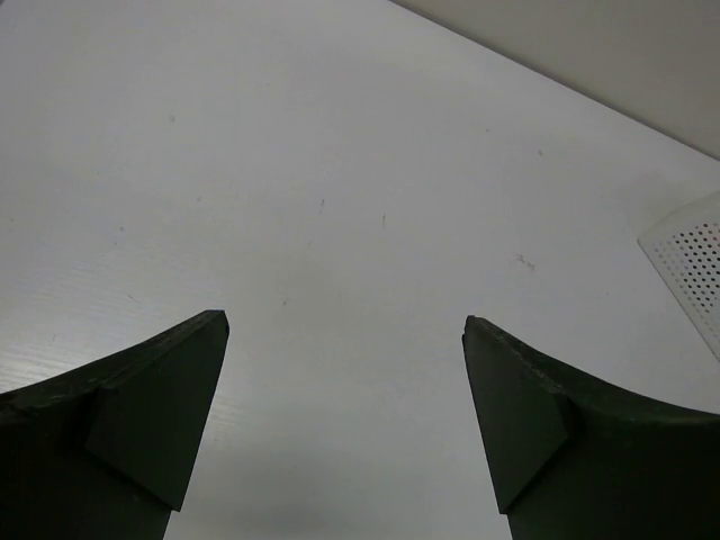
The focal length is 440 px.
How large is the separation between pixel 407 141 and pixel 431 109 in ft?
0.208

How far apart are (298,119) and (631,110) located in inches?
21.05

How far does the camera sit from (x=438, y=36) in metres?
0.565

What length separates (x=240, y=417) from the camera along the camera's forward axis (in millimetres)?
330

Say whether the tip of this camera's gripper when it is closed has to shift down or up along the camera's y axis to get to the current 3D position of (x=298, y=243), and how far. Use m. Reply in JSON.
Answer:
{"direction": "up", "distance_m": 0.044}

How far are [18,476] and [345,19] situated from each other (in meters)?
0.559

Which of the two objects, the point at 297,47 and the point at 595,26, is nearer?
the point at 297,47

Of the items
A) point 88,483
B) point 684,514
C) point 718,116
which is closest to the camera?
point 684,514

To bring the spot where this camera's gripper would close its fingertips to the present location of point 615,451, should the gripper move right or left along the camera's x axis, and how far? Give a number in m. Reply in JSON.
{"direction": "right", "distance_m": 0.042}

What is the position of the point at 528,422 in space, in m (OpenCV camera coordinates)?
(0.035, 0.031, 0.092)

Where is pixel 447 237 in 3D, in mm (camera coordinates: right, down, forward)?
(91, -38, 461)

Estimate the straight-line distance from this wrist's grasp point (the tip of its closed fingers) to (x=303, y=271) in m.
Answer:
0.243

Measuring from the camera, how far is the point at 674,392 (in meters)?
0.511

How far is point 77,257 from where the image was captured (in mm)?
325

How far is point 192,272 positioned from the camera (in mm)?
353

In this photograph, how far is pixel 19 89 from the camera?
350 mm

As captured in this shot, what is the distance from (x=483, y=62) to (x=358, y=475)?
0.525 m

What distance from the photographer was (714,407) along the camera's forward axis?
0.528 metres

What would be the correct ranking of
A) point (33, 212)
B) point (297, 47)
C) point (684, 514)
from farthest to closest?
1. point (297, 47)
2. point (33, 212)
3. point (684, 514)

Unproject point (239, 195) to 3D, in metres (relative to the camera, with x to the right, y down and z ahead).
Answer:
(-0.107, -0.070, 0.389)

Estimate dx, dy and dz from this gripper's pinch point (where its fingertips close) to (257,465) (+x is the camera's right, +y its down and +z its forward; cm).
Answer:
(-7.0, 12.4, 17.5)

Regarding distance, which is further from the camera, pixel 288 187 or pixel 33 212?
pixel 288 187

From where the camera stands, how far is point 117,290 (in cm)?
32.8

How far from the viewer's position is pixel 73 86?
366 mm

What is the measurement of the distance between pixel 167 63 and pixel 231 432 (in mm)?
334

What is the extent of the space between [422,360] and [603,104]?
0.527 meters

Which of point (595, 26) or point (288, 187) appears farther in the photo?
point (595, 26)
